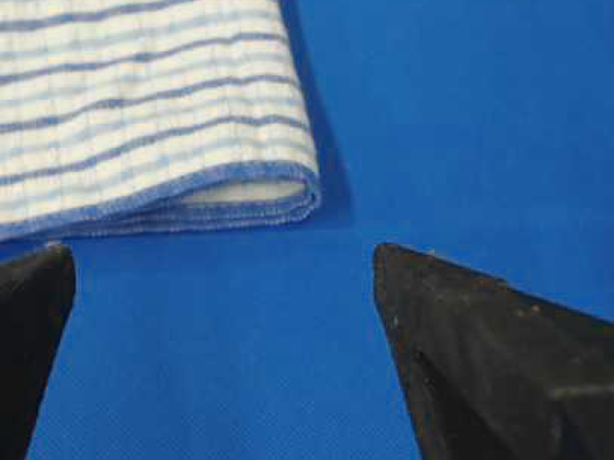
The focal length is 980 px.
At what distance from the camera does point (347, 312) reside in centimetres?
33.1

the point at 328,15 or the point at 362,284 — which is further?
the point at 328,15

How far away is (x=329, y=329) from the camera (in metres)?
0.33

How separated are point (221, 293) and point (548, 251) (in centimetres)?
11.7

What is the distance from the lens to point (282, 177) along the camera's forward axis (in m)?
0.34

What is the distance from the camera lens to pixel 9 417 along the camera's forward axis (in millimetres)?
132

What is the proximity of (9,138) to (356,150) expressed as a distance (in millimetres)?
132

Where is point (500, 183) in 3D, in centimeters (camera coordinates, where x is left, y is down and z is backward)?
(-7.2, -1.7, -37.3)

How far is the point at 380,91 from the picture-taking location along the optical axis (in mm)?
401

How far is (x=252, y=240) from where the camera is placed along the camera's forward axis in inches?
13.71

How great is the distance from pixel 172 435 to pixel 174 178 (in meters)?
0.09

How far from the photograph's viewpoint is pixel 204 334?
1.057 ft

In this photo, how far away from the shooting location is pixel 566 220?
363 millimetres

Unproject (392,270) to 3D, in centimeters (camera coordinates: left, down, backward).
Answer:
(-1.3, 0.6, -14.9)

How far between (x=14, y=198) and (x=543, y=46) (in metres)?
0.23

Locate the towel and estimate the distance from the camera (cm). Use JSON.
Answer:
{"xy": [62, 101], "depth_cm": 37.5}

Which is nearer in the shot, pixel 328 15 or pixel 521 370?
pixel 521 370

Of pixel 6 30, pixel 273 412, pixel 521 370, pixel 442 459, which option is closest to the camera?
pixel 521 370
